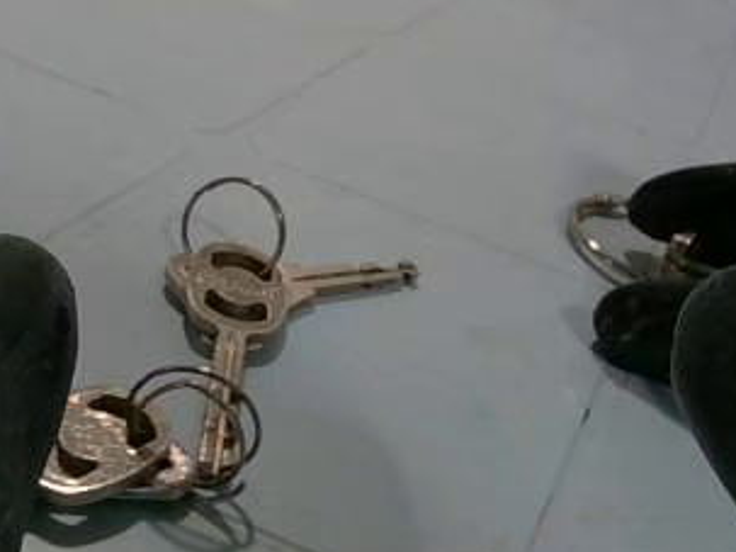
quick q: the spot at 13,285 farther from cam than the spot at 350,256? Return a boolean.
false
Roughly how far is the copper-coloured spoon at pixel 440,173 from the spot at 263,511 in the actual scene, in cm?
no copper-coloured spoon in view
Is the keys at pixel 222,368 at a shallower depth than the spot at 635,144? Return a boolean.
true
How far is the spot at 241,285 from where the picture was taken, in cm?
around 20.0 cm
